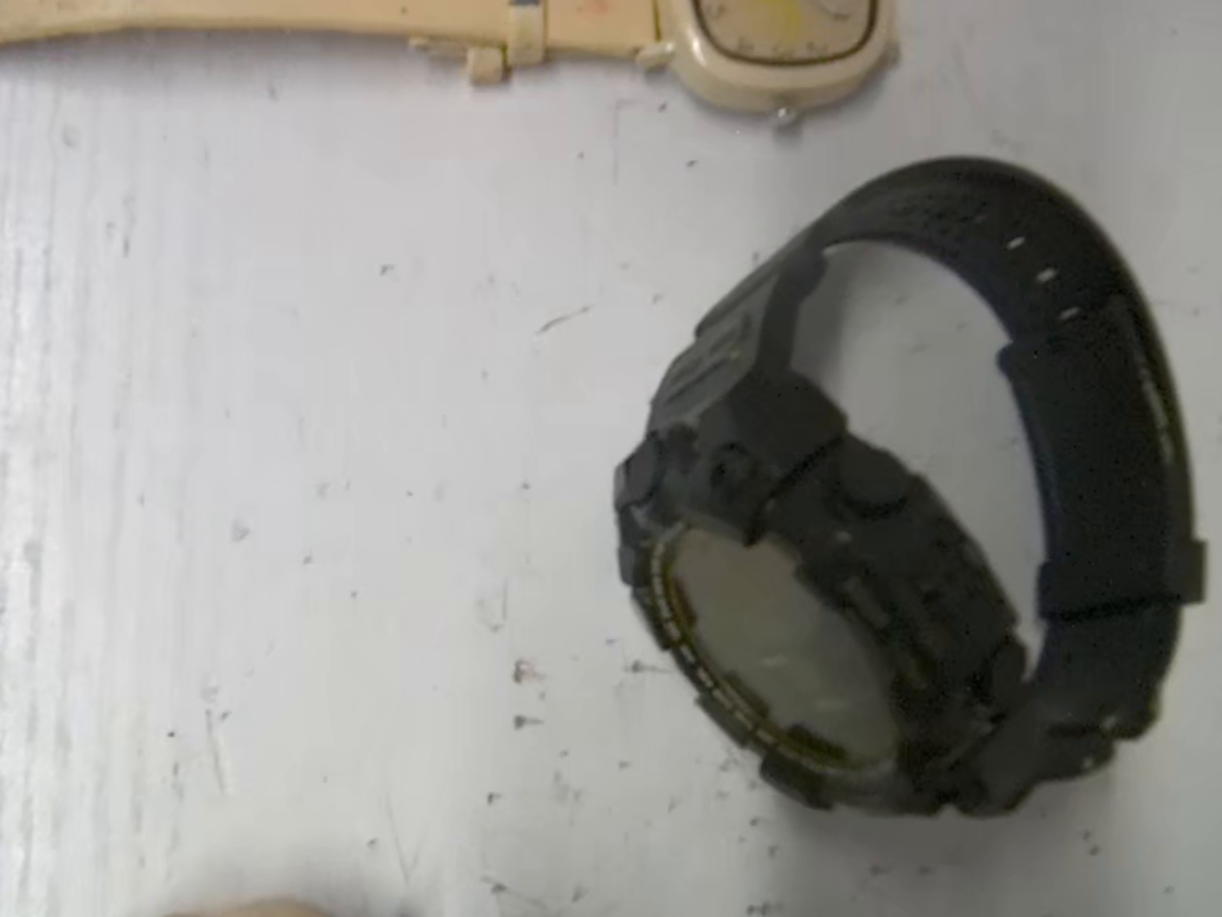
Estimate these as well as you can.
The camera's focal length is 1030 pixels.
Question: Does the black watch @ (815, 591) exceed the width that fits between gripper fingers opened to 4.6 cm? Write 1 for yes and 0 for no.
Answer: 1

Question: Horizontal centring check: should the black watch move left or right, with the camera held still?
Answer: left

